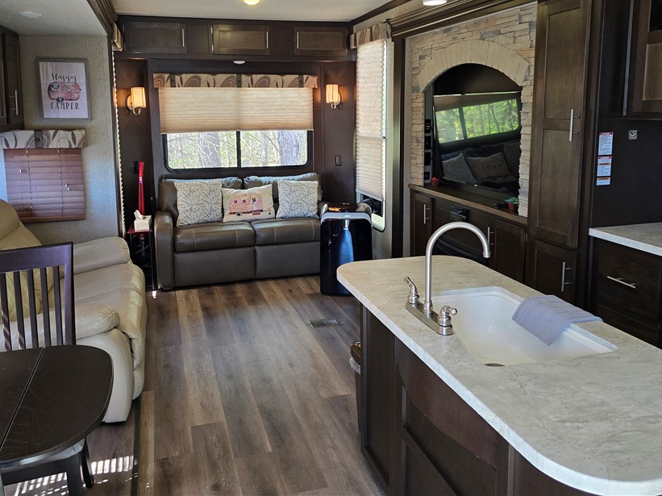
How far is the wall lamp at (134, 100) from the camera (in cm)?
525.6
